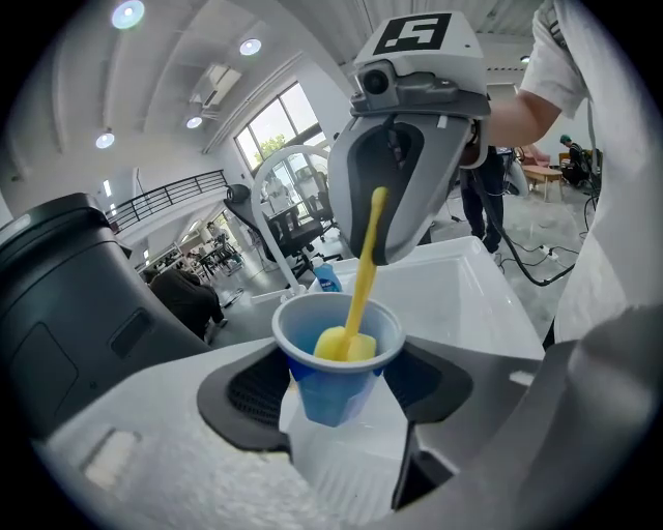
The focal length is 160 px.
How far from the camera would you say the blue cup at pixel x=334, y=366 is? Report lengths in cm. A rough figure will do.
Approximately 6 centimeters.
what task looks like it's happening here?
Someone seems to be cleaning a cup with a yellow brush or sponge tool, using handheld grippers.
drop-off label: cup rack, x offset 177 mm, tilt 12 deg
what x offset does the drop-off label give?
177 mm
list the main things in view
cup, yellow-handled brush, white sink, faucet, grippers, person, office chairs, railing, window
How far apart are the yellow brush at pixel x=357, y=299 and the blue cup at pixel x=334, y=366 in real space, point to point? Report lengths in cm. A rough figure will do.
Just about 4 centimeters.
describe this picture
A gripper holds a blue cup with a yellow brush or sponge tool in it over a white sink, while another handheld gripper is close by in a bright, open workspace.
